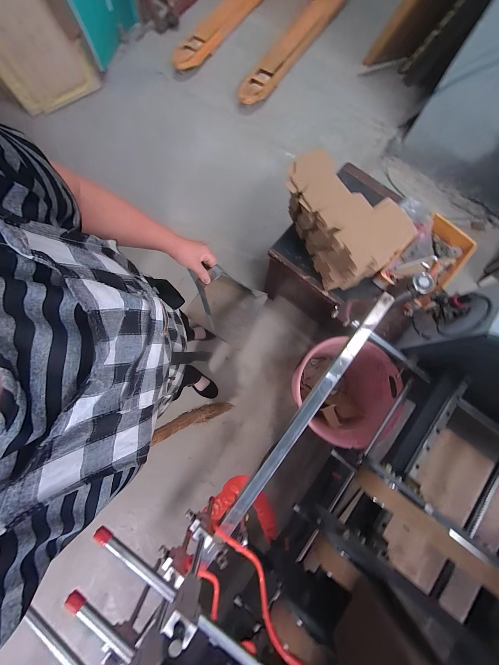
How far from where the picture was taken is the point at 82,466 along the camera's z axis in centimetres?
19.2

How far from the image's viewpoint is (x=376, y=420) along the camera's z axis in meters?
0.917

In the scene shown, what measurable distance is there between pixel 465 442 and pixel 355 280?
0.958m

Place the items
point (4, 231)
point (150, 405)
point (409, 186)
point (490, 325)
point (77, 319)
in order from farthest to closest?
point (409, 186) → point (490, 325) → point (150, 405) → point (77, 319) → point (4, 231)

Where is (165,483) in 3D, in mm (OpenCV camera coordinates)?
(-404, 725, 1080)

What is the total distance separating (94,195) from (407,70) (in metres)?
2.758

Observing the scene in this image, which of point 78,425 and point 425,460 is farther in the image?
point 425,460

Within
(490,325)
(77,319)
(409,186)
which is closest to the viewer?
(77,319)

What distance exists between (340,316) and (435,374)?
34.3cm

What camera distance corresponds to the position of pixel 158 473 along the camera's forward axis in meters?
1.094

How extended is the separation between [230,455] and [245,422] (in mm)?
170

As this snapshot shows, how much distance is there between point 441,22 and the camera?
1.403 metres

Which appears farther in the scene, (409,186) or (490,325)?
(409,186)

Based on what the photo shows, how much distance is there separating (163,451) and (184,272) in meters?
0.946

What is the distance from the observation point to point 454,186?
1.477m

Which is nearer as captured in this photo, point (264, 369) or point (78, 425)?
point (78, 425)

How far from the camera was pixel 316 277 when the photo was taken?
0.877m

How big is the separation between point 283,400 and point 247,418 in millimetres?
210

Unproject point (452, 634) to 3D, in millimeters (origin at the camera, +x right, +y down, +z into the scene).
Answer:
(362, 540, 401)

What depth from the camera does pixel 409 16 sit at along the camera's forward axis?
143.0cm

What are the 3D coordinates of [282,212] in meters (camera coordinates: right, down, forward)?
(0.210, -0.773, 1.448)

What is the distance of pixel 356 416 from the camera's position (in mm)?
962

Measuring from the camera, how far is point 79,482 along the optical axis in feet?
0.619
